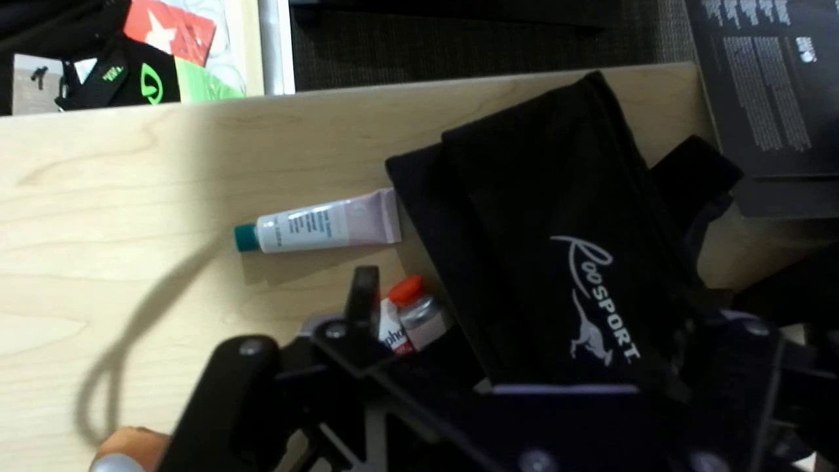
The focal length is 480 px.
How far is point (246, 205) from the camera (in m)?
0.21
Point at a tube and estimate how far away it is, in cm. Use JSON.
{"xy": [320, 223], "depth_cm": 20.3}
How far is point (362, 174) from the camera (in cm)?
21.5
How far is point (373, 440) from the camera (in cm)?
9.9
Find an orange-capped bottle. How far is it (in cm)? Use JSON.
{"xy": [422, 317], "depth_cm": 20.3}
